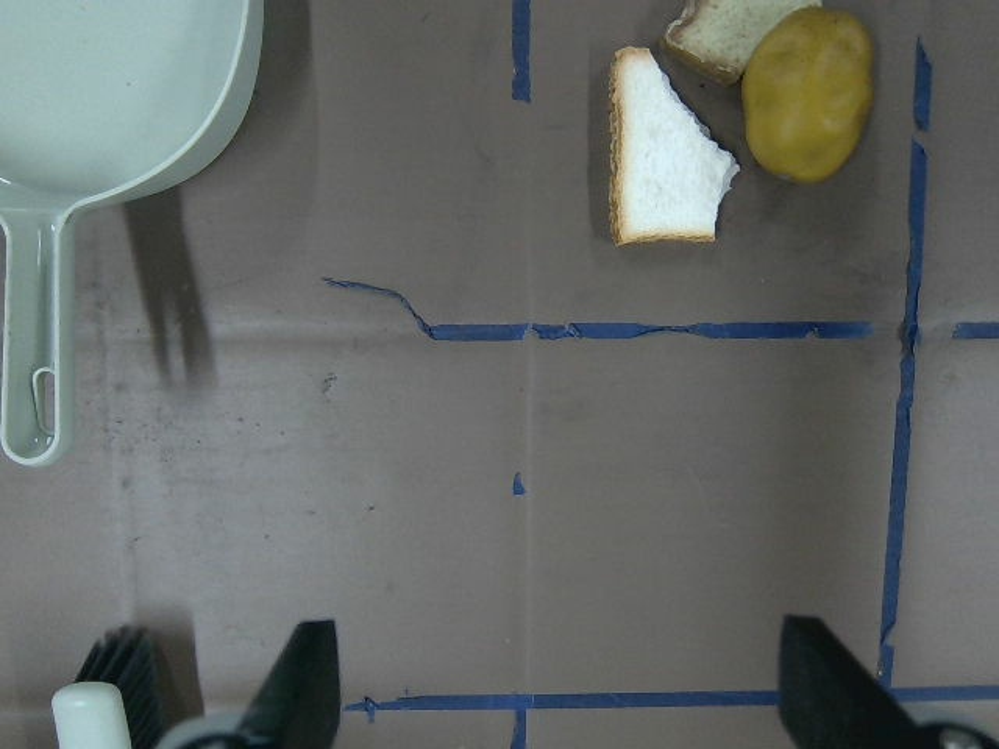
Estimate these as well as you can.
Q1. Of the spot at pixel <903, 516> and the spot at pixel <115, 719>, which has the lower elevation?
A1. The spot at pixel <903, 516>

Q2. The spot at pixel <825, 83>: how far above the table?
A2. 0.048 m

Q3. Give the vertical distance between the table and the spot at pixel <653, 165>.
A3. 0.018 m

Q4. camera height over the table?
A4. 0.438 m

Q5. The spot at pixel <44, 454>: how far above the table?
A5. 0.098 m

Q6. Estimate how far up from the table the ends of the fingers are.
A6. 0.286 m

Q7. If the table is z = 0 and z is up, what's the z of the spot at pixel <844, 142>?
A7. 0.042 m

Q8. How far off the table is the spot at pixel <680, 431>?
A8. 0.000 m

